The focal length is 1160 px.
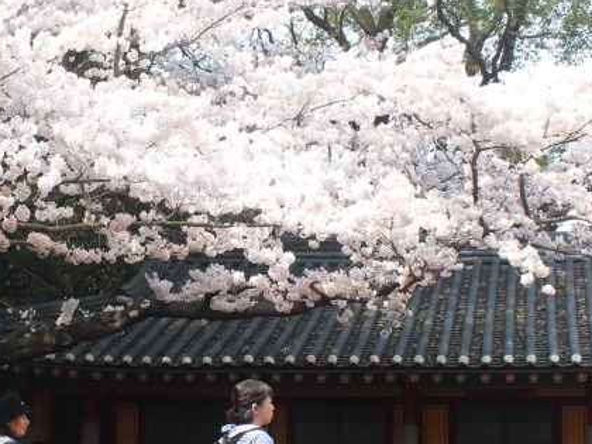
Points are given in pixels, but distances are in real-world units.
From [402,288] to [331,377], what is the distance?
17.8 ft

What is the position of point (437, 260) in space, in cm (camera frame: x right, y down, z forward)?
(131, 36, 1099)

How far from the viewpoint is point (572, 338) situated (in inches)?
643

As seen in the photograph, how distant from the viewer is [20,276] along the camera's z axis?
22278mm

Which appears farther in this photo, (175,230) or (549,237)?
(175,230)

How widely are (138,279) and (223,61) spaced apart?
7790 mm

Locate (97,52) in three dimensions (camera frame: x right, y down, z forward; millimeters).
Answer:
(-1906, -1629, 11074)

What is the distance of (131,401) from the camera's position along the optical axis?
733 inches

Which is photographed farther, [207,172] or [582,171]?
[582,171]

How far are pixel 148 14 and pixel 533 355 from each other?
8228 millimetres

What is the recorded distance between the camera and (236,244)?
1072 cm

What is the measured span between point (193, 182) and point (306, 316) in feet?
31.0

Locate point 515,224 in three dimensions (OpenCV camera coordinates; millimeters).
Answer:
(2117, 30, 11500)

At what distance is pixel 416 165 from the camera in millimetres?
12590

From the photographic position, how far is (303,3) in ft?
37.9

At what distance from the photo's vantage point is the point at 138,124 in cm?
892

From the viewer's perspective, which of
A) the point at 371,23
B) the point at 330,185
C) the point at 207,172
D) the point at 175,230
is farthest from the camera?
the point at 371,23

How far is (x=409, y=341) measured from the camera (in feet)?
55.2

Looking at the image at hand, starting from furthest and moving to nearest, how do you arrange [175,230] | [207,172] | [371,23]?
[371,23] > [175,230] > [207,172]

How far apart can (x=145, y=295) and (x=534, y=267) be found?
10.4 m

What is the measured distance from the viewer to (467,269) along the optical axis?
19557 millimetres

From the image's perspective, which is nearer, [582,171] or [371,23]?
[582,171]

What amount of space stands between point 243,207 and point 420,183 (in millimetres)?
3076
